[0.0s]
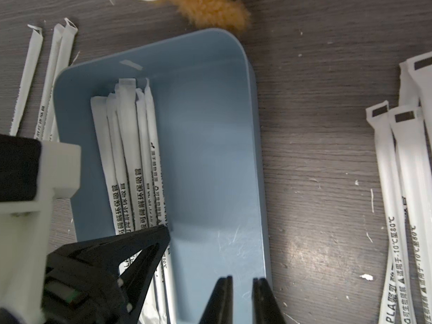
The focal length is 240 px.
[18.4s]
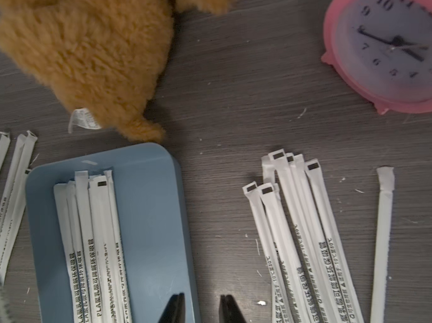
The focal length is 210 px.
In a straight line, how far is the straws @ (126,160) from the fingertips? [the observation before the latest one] 19 cm
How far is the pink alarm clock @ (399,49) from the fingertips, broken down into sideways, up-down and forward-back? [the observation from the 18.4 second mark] Right 14 cm, up 10 cm, forward 12 cm
